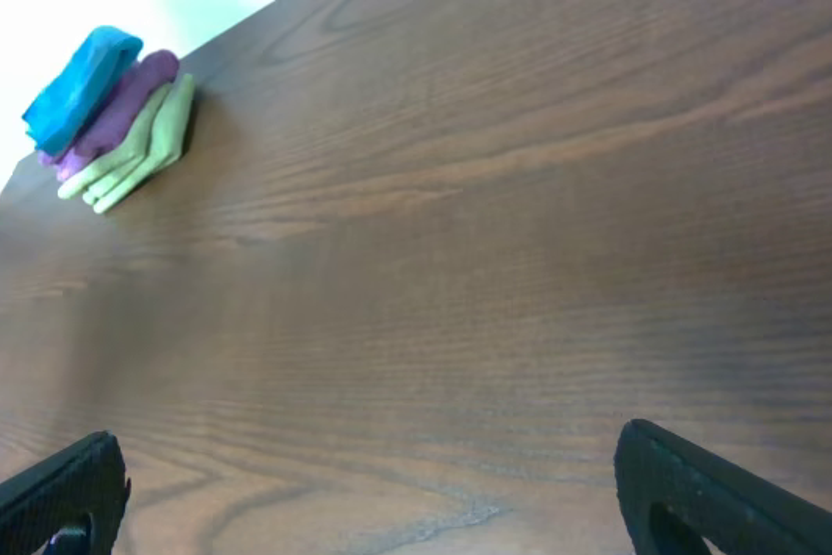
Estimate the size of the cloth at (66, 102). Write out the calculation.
Real size ≈ 15.3 cm
Opposite edges: (36, 142), (122, 32)
Size in the image = √((122 − 36)² + (142 − 32)²) = 140 px
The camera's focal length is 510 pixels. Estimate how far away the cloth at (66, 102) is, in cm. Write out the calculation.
Distance = focal length × real size ÷ size in the image = 510 × 15.3 ÷ 140 = 55.7 cm
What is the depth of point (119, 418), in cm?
42.4
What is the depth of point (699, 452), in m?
0.08
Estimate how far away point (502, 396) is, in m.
0.25
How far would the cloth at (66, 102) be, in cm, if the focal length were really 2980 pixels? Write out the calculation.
Distance = focal length × real size ÷ size in the image = 2980 × 15.3 ÷ 140 = 325.7 cm
